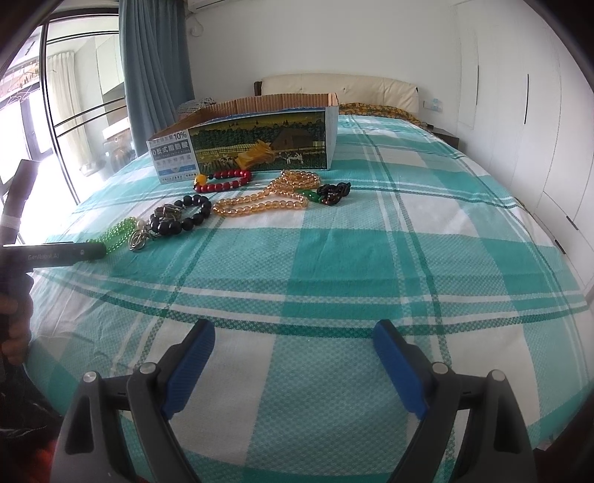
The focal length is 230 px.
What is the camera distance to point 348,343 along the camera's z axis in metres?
0.115

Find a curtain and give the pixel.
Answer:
[156, 74]

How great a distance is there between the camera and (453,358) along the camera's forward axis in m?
0.096

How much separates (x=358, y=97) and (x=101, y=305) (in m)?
2.508

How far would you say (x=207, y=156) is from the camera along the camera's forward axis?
0.935ft

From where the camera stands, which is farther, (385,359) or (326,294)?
(326,294)

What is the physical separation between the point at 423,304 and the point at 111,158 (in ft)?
9.915

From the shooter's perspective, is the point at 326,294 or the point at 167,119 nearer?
the point at 326,294

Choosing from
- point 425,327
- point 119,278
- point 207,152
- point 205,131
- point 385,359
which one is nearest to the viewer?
point 385,359

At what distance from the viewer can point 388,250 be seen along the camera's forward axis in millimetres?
165

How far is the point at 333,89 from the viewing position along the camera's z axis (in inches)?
71.43

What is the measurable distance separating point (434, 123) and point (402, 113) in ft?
2.037

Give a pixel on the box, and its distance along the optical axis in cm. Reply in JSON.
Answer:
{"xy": [260, 145], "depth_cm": 26.8}

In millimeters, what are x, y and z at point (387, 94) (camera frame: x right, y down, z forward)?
(984, -1684, 1763)

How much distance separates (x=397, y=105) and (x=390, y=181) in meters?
2.378

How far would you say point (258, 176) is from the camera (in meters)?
0.289

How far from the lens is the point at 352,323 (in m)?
0.124

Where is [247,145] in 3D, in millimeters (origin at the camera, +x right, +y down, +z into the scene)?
(-59, -146, 270)

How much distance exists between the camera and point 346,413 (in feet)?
0.285
